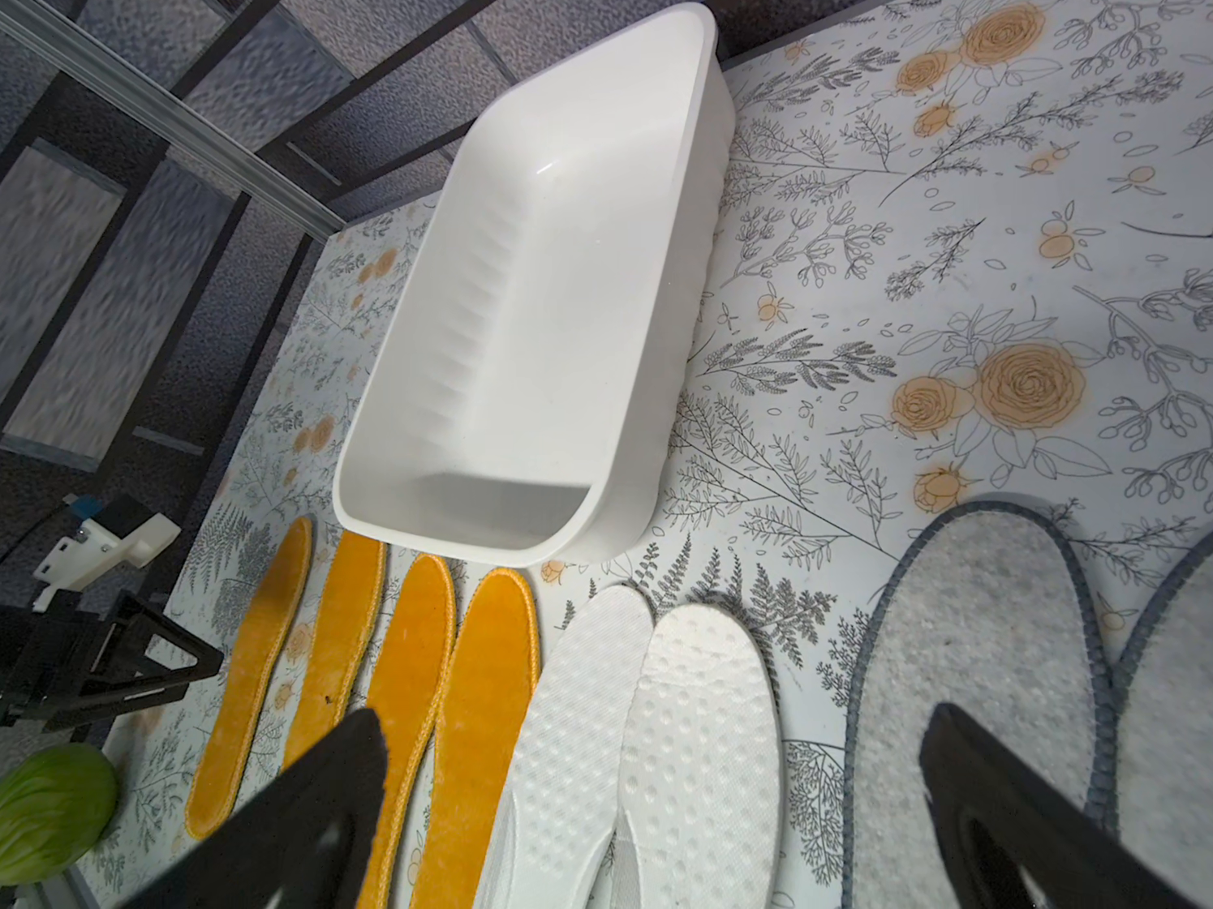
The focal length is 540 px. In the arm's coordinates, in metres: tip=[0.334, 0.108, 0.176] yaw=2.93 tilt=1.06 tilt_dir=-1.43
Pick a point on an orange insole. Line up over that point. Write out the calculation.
Orange insole: at (492, 674)
Going straight down, the gripper lands at: (862, 742)
Gap right in the picture ≈ -0.210 m
Gap up in the picture ≈ 0.031 m
Picture right, in the arm's axes = (cos(yaw), sin(yaw)) = (cos(2.93), sin(2.93)) = (-0.978, 0.210)
Picture up, in the arm's axes = (-sin(yaw), cos(yaw)) = (-0.210, -0.978)
Move = gap right × picture right + gap up × picture up = -0.210 × (-0.978, 0.210) + 0.031 × (-0.210, -0.978) = (0.199, -0.074) m
New position = tip + move = (0.334, 0.108) + (0.199, -0.074) = (0.533, 0.034) m
Distance to move = √(0.199² + (-0.074)²) = 0.212 m
Lined up already (within 0.02 m)? 0.212 ≥ 0.02, so no
